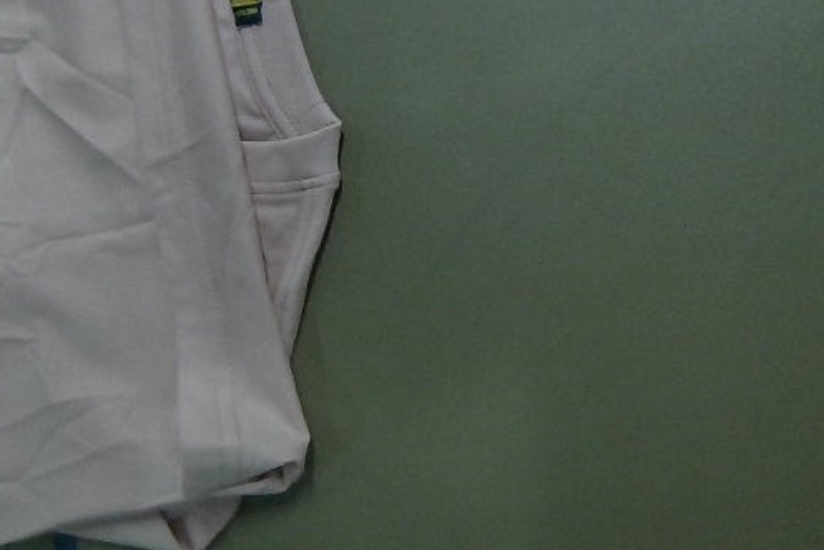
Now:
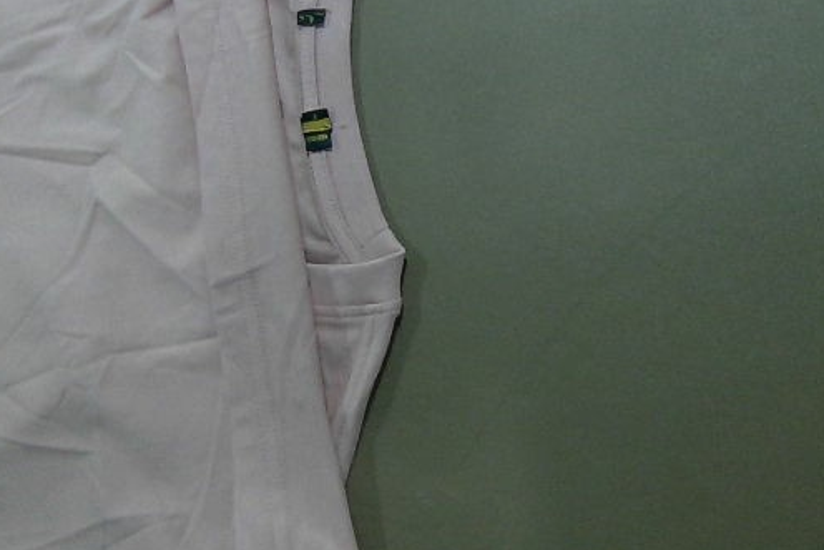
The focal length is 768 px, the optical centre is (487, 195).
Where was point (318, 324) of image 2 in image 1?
[256, 202]
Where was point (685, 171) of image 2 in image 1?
[620, 36]
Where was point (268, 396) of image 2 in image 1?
[208, 275]
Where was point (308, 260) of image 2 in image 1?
[242, 137]
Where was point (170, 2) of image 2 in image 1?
out of view
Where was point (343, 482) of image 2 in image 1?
[287, 355]
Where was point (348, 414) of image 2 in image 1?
[289, 289]
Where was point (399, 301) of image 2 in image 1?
[337, 174]
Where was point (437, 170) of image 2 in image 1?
[371, 43]
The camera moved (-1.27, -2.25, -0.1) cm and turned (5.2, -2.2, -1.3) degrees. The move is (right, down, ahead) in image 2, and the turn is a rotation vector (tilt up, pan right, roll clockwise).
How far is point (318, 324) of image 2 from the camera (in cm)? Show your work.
In image 1: (256, 202)
Lens distortion: small
Without the rotation = (256, 202) rotated by (-5.2, 2.2, 1.3) degrees = (286, 267)
Disparity in y = 267 - 324 = -57 px
Pixels from centre = 267 - 195 = 72 px
Depth = (focal length × move down - pixels from centre × move ahead) / disparity = (768 × (-2.25) - 72 × (-0.1)) / (-57) = (-1728 - (-7.2)) / (-57) = -1720.8 / (-57) = 30.2 cm
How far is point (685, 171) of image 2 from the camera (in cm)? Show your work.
In image 1: (620, 36)
Lens distortion: small
Without the rotation = (620, 36) rotated by (-5.2, 2.2, 1.3) degrees = (651, 110)
Disparity in y = 110 - 171 = -61 px
Pixels from centre = 110 - 195 = -85 px
Depth = (focal length × move down - pixels from centre × move ahead) / disparity = (768 × (-2.25) - (-85) × (-0.1)) / (-61) = (-1728 - 8.5) / (-61) = -1736.5 / (-61) = 28.5 cm
